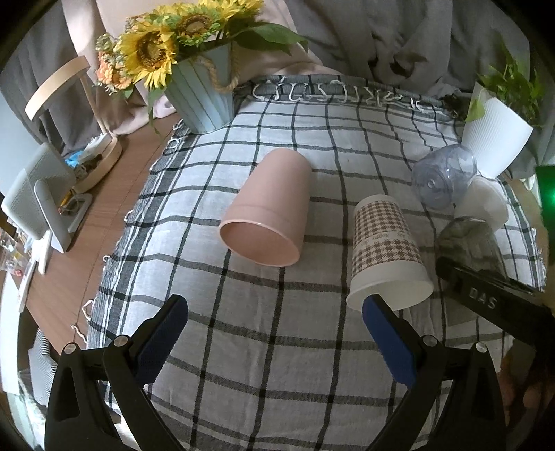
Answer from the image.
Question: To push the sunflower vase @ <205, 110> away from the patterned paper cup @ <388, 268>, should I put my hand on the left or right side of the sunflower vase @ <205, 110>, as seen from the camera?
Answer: Right.

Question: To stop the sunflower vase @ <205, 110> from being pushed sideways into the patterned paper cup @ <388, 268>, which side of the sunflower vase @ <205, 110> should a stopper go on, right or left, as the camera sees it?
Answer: Right.

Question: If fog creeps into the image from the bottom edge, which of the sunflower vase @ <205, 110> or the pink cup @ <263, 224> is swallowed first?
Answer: The pink cup.

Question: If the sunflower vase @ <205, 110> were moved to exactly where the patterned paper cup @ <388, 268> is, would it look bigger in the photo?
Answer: Yes.

